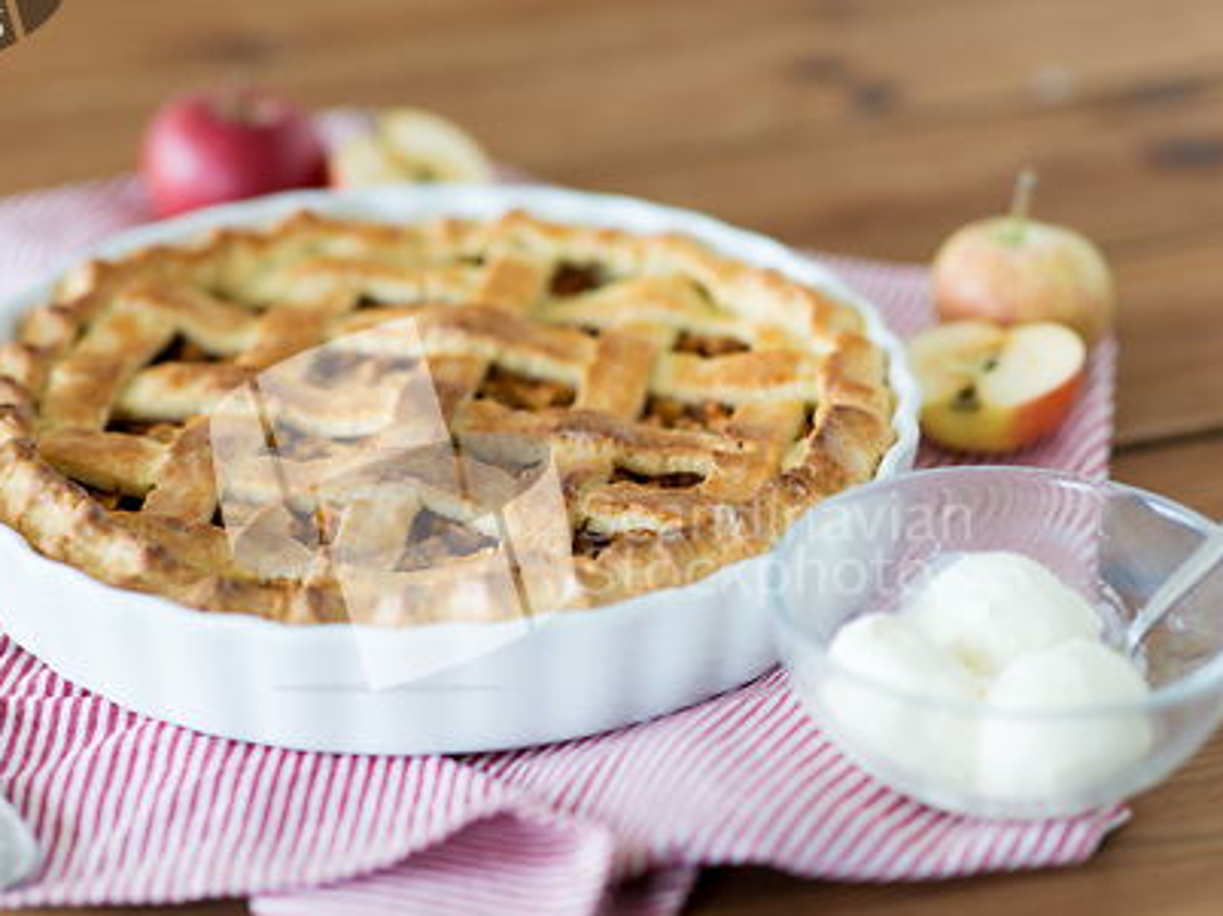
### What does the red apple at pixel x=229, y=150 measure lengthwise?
Approx. 0.065 m.

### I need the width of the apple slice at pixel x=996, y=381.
Approx. 0.049 m.

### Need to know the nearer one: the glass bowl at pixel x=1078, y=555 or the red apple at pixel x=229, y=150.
The glass bowl.

